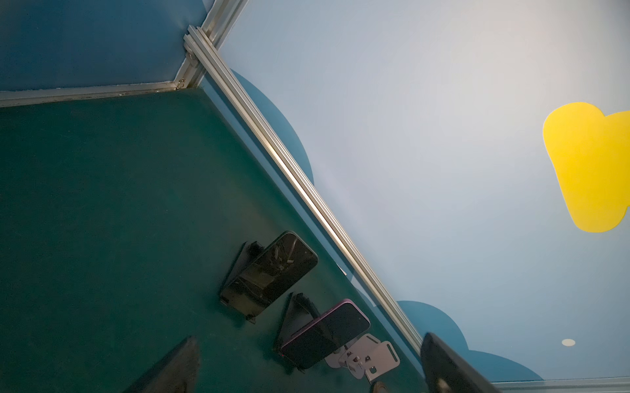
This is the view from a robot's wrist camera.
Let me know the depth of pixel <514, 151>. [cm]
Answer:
The depth is 40.0 cm.
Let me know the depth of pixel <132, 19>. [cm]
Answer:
The depth is 33.4 cm.
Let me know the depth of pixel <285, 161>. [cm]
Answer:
The depth is 49.7 cm.
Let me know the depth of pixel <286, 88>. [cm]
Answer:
The depth is 47.2 cm.
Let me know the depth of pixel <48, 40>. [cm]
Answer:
The depth is 27.6 cm.
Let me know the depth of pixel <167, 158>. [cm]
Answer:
The depth is 37.2 cm.
